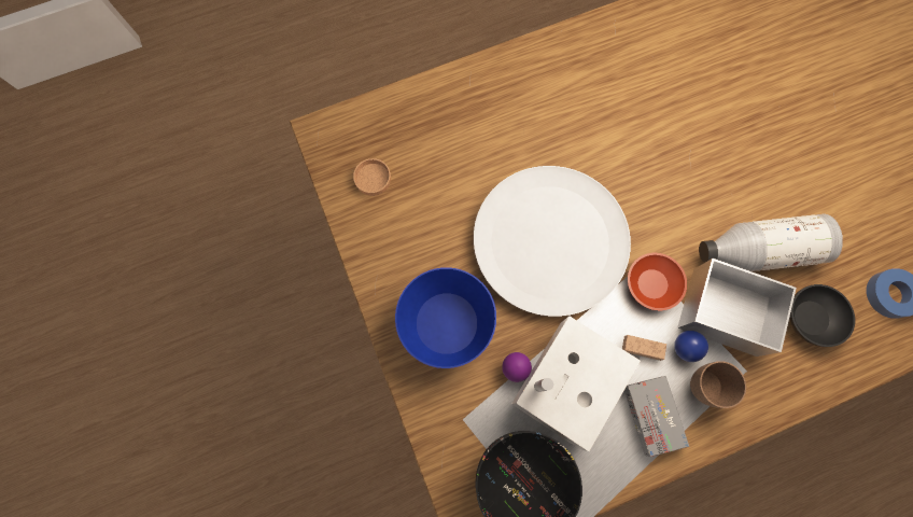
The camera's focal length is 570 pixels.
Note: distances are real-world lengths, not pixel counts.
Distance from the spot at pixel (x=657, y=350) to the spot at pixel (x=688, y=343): 4.2 centimetres
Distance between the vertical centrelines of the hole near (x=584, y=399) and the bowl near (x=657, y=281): 20.0 centimetres
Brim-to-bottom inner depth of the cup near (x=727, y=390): 5.2 centimetres
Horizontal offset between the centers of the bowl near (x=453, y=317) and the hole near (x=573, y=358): 17.2 centimetres
